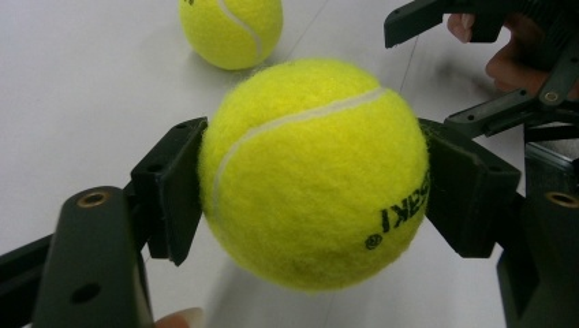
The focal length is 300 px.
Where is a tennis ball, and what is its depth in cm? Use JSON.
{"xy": [314, 153], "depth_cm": 6.7}
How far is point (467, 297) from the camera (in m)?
0.165
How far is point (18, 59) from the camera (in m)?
0.186
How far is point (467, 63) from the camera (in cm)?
28.1
